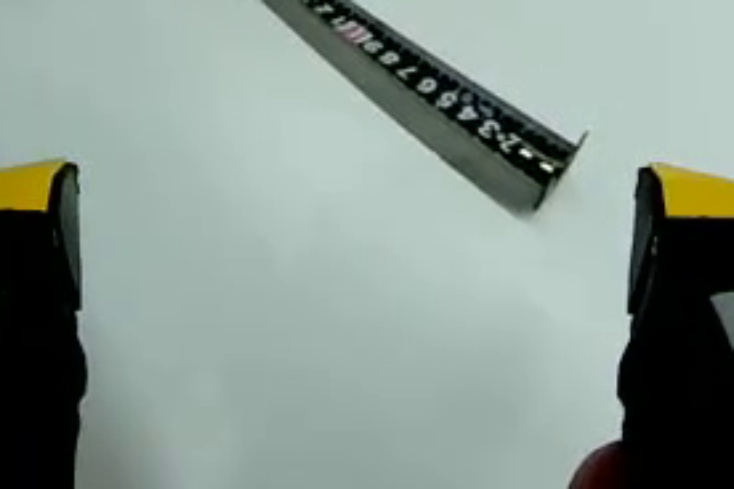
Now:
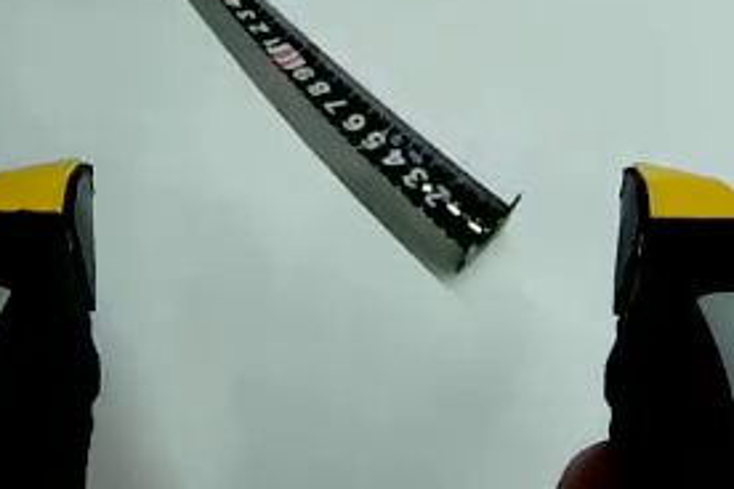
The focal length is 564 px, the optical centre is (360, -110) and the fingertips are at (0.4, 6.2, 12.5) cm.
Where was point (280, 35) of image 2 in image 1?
[345, 13]
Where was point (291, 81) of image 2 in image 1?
[364, 55]
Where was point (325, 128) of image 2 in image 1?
[403, 95]
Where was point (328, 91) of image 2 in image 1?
[398, 60]
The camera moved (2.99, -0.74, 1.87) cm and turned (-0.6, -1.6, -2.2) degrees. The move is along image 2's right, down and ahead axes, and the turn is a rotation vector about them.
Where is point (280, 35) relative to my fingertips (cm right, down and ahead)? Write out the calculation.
In image 1: (345, 13)
Lens distortion: small
Without the rotation = (345, 13) rotated by (0.6, 1.6, 2.2) degrees = (356, 6)
Disparity in x = 356 - 280 = 76 px
Pixels from centre = 356 - 360 = -4 px
Depth = (focal length * move right - pixels from centre * move ahead) / disparity = (564 * 2.99 - (-4) * 1.87) / 76 = (1686.36 - (-7.48)) / 76 = 1693.84 / 76 = 22.3 cm
Right of the camera ≈ -3.3 cm
Down from the camera ≈ 6.0 cm
From the fingertips = (right, down, depth) - fingertips = (-3.3, 6.0, 22.3) - (0.4, 6.2, 12.5) = (-3.7, -0.2, 9.8) cm
Between the fingers? no
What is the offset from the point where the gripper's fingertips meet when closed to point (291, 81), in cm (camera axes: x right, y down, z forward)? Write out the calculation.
In image 1: (364, 55)
Lens distortion: small
Without the rotation = (364, 55) rotated by (0.6, 1.6, 2.2) degrees = (374, 49)
Disparity in x = 374 - 291 = 83 px
Pixels from centre = 374 - 360 = 14 px
Depth = (focal length * move right - pixels from centre * move ahead) / disparity = (564 * 2.99 - 14 * 1.87) / 83 = (1686.36 - 26.18) / 83 = 1660.18 / 83 = 20.0 cm
Right of the camera ≈ -2.6 cm
Down from the camera ≈ 7.1 cm
From the fingertips = (right, down, depth) - fingertips = (-2.6, 7.1, 20.0) - (0.4, 6.2, 12.5) = (-3.0, 0.9, 7.5) cm
Between the fingers? no
